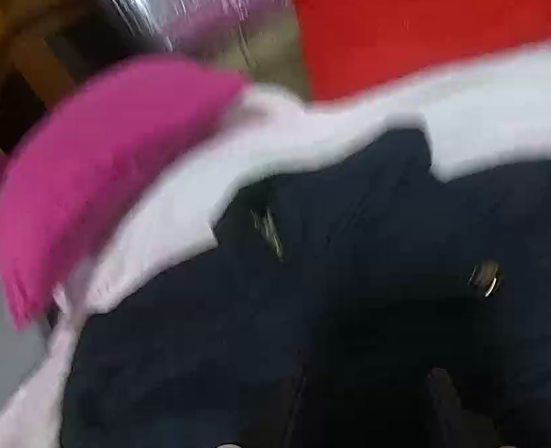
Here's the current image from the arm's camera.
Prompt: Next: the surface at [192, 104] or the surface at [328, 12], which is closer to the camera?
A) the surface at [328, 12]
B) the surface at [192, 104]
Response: B

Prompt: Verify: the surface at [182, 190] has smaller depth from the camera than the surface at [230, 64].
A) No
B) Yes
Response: B

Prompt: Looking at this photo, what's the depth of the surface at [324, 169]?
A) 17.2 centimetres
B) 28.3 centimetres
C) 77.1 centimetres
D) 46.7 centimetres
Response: B

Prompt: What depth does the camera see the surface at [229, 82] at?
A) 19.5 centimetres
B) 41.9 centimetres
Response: B

